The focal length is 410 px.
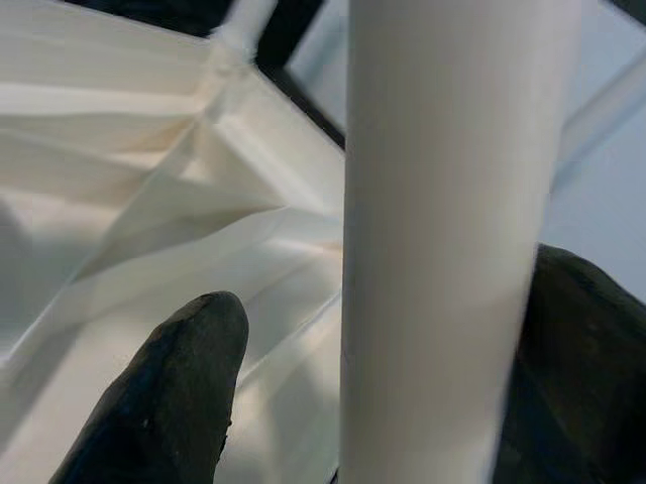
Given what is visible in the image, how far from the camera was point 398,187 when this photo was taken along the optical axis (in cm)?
6.7

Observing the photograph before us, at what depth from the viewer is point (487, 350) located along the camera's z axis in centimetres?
7.1

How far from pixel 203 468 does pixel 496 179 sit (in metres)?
0.067

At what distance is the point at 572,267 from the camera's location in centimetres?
7.2

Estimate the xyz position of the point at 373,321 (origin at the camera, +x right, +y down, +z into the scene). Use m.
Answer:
(0.009, 0.015, 0.073)

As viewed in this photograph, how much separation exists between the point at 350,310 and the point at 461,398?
26 mm

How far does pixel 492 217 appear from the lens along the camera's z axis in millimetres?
65

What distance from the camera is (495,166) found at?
63 mm

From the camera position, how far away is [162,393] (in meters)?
0.062

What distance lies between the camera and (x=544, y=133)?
65 millimetres

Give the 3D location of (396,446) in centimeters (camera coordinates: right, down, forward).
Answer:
(1.4, 4.0, 7.8)

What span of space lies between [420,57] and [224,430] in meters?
0.079

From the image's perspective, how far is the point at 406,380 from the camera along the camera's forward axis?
2.88 inches

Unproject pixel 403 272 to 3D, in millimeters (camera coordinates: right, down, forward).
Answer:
(14, 6, 70)

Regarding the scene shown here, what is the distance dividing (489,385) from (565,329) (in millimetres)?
17

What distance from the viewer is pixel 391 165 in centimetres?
6.7
